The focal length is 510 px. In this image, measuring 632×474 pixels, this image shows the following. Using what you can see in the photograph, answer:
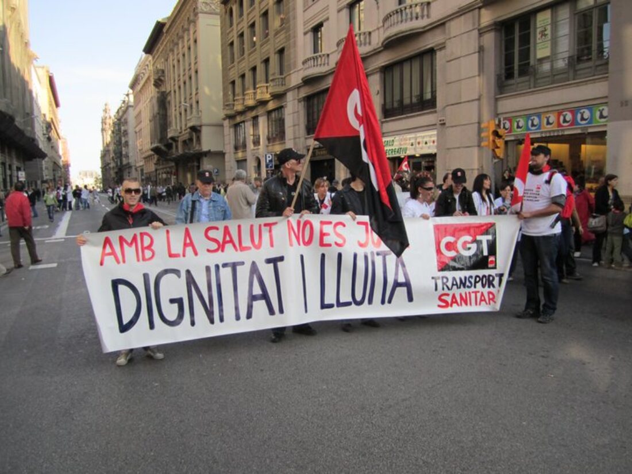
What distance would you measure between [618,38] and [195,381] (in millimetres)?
13632

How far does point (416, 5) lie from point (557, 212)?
1644 centimetres

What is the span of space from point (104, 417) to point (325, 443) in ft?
5.44

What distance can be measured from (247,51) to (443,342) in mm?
38604

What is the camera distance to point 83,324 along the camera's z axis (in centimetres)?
624

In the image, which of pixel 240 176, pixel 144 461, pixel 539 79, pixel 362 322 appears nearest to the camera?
pixel 144 461

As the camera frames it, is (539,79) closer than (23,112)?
Yes

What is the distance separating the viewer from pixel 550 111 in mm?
15148

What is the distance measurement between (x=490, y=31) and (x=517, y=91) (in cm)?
230

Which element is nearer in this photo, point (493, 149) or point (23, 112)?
point (493, 149)

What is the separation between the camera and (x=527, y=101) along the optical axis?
15.8m

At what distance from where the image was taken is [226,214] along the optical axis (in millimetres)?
6195

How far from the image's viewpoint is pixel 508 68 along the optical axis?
16.8 metres

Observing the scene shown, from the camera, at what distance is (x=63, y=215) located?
31891 mm

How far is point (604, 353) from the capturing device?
4773mm

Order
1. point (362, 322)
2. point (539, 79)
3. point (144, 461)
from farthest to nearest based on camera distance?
point (539, 79)
point (362, 322)
point (144, 461)

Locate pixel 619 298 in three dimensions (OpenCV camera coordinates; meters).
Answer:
(4.18, 0.85, 7.00)

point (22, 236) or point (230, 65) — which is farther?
point (230, 65)

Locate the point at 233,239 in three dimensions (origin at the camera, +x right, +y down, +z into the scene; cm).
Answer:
(-83, 2, 513)

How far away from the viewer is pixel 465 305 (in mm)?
5797

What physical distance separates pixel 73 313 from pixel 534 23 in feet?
50.6

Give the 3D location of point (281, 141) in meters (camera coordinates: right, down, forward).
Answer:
(-2.33, -6.51, 34.66)

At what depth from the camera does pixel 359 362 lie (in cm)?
461
